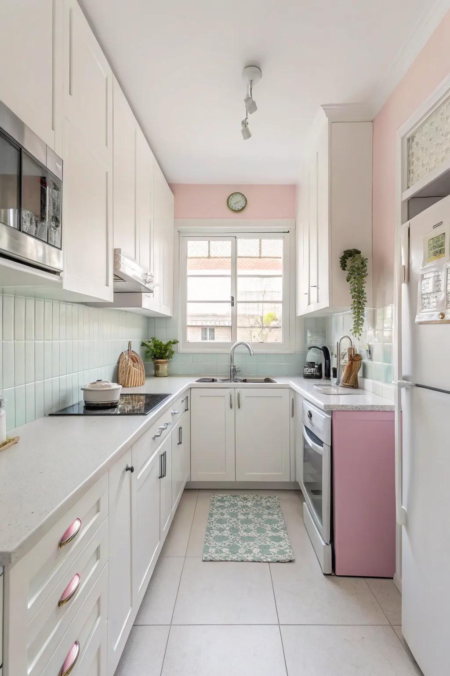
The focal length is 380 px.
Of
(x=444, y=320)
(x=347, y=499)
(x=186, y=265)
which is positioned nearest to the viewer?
(x=444, y=320)

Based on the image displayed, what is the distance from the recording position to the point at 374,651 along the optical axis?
4.91ft

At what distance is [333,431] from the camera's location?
2.01 m

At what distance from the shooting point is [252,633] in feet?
5.24

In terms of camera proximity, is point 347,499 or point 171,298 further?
point 171,298

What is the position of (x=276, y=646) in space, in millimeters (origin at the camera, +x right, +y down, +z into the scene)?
(207, 1249, 1525)

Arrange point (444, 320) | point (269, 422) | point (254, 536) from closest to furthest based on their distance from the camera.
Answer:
1. point (444, 320)
2. point (254, 536)
3. point (269, 422)

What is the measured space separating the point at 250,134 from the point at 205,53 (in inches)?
19.5

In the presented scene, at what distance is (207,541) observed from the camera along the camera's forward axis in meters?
2.31

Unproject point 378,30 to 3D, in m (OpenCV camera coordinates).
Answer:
(0.71, -1.43, 1.75)

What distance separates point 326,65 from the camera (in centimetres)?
199

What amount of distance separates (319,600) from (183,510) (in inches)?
47.9

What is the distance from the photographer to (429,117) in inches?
54.1

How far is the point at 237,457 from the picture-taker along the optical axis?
307 centimetres

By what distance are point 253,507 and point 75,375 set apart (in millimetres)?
1635

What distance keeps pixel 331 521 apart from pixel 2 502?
1.71 meters

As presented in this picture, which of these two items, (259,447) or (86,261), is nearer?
(86,261)

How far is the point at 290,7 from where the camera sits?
63.9 inches

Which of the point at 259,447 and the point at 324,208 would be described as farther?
the point at 259,447

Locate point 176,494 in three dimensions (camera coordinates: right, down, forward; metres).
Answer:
(-0.32, 1.03, 2.49)

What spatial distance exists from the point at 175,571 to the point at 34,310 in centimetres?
153

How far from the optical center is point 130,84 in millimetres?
2115

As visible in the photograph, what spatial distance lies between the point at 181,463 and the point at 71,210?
1954 millimetres
